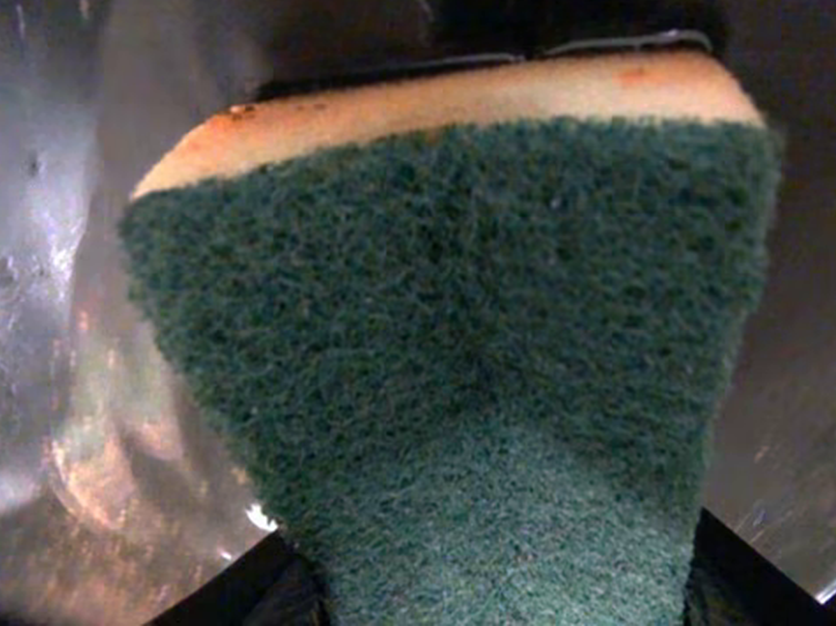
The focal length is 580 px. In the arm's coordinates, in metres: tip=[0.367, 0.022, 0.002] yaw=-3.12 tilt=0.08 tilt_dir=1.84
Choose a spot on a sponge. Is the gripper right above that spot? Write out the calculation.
Sponge: pixel (447, 300)
Where the gripper would land: (497, 459)
Offset right in the picture ~ -0.005 m
Offset up in the picture ~ 0.053 m
Picture right, in the arm's axes = (cos(yaw), sin(yaw)) = (cos(-3.12), sin(-3.12)) = (-1.000, -0.022)
Picture up, in the arm's axes = (-sin(yaw), cos(yaw)) = (0.022, -1.000)
Move = offset right * picture right + offset up * picture up = -0.005 * (-1.000, -0.022) + 0.053 * (0.022, -1.000) = (0.006, -0.053) m
Target = tip + move = (0.367, 0.022) + (0.006, -0.053) = (0.373, -0.031) m
Distance to move = sqrt(0.006**2 + (-0.053)**2) = 0.053 m
Lined up (within 0.02 m)? 0.053 >= 0.02, so no
